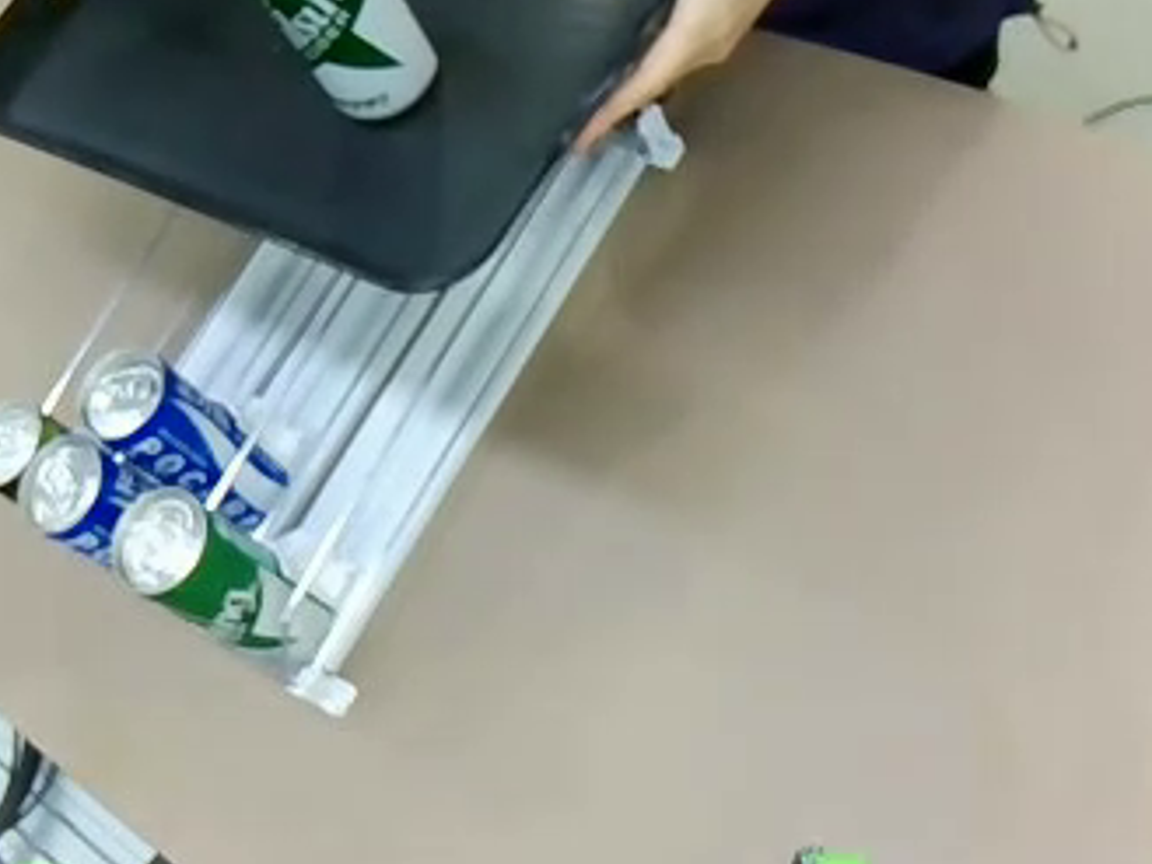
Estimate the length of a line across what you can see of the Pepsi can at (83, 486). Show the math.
Physical size ≈ 5.0 cm
Opposite edges: (54, 536), (106, 449)
Size in the image = √((106 - 54)² + (536 - 449)²) = 101 px
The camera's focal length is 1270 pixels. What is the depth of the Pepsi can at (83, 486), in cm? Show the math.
Depth = focal length × physical size / size in the image = 1270 × 5.0 / 101 = 62.9 cm
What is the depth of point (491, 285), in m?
0.723
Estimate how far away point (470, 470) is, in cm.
68.6
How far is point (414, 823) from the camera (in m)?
0.625
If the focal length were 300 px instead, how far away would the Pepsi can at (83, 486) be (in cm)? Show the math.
Depth = focal length × physical size / size in the image = 300 × 5.0 / 101 = 14.9 cm
